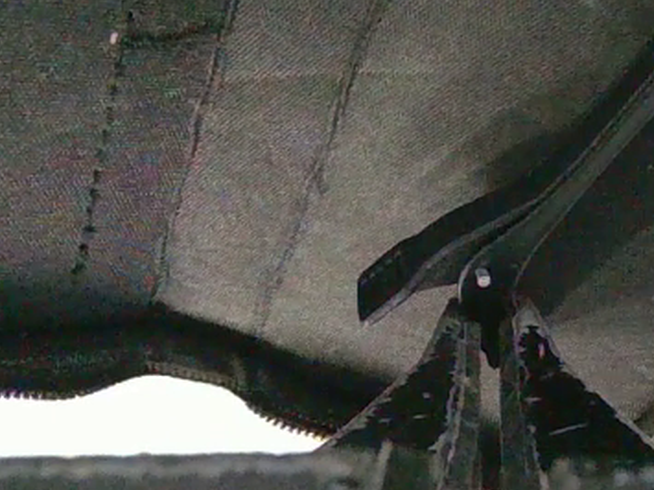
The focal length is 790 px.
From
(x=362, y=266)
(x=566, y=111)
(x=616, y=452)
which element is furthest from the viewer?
(x=362, y=266)

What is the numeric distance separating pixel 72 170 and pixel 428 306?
67 millimetres

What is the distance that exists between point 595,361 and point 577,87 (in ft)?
0.183

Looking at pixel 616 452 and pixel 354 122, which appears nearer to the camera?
pixel 616 452

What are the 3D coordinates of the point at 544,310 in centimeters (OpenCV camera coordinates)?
(4.1, 1.2, 14.6)

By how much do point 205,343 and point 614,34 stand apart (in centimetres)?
10.1

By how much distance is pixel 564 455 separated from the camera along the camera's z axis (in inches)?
2.91

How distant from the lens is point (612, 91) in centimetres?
12.2

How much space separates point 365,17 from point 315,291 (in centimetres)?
5.6

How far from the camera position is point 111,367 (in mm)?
166

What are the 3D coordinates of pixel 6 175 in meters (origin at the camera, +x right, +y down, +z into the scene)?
(-0.052, -0.012, 0.145)

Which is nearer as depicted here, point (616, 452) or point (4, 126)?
point (616, 452)

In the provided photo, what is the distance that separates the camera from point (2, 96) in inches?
5.36

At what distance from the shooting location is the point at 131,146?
145 mm

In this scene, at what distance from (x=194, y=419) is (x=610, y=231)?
106 millimetres

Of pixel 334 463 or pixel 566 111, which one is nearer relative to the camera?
pixel 334 463

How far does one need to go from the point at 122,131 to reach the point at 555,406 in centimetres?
9.0

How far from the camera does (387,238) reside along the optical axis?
0.490ft

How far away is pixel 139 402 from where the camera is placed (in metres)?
0.194

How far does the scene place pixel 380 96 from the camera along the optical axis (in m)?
0.134

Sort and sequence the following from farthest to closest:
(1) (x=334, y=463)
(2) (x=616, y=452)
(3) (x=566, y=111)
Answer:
(3) (x=566, y=111), (2) (x=616, y=452), (1) (x=334, y=463)

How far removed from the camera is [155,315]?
170 millimetres

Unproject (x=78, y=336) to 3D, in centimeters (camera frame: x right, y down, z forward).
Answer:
(-4.6, 1.7, 16.7)
